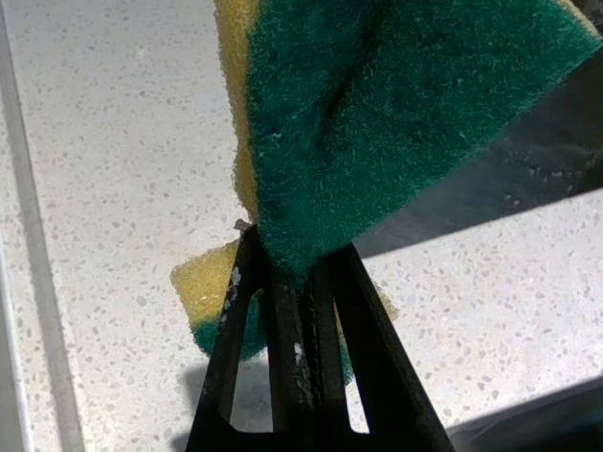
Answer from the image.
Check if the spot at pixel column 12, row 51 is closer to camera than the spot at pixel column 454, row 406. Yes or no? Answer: no
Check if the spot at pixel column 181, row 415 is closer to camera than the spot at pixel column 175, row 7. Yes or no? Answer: yes
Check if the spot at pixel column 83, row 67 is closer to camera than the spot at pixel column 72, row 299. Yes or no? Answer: no
